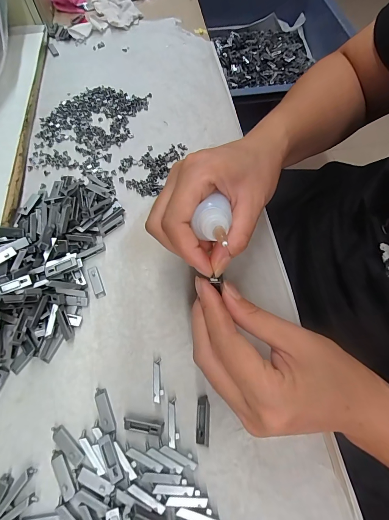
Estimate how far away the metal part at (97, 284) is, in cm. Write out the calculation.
Endpoints: (91, 267), (101, 297)
Real span: about 2.6 cm
Span in pixels = sqrt((101 - 91)^2 + (297 - 267)^2) = 32 px
Focal length: about 290 px
Distance from the camera = focal length * real span / span in pixels = 290 * 2.6 / 32 = 23.6 cm
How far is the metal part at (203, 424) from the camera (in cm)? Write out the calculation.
Endpoints: (203, 394), (202, 446)
Real span: about 3.3 cm
Span in pixels = sqrt((203 - 202)^2 + (446 - 394)^2) = 52 px
Distance from the camera = focal length * real span / span in pixels = 290 * 3.3 / 52 = 18.4 cm
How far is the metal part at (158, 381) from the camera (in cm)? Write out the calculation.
Endpoints: (158, 357), (158, 404)
Real span: about 3.3 cm
Span in pixels = 404 - 357 = 47 px
Distance from the camera = focal length * real span / span in pixels = 290 * 3.3 / 47 = 20.4 cm
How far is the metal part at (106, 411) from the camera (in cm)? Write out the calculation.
Endpoints: (99, 387), (110, 434)
Real span: about 3.2 cm
Span in pixels = sqrt((110 - 99)^2 + (434 - 387)^2) = 48 px
Distance from the camera = focal length * real span / span in pixels = 290 * 3.2 / 48 = 19.3 cm
